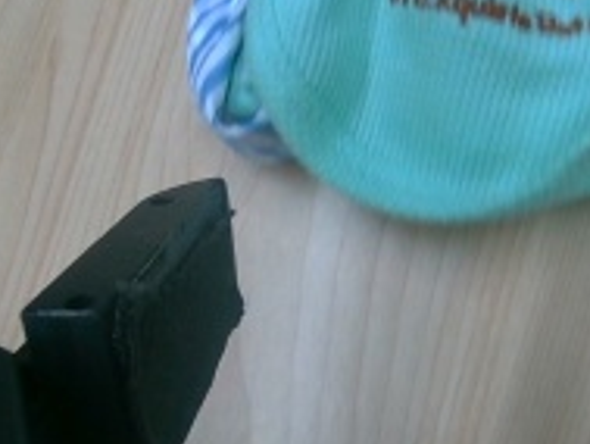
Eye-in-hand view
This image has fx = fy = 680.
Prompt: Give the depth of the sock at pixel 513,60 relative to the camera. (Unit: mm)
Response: about 165 mm

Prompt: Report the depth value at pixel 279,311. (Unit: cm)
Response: about 20 cm

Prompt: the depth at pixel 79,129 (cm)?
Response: about 25 cm

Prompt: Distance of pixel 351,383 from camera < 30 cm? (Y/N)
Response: Y

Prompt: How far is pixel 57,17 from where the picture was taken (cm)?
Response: about 26 cm

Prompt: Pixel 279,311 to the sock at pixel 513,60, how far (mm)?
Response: about 97 mm

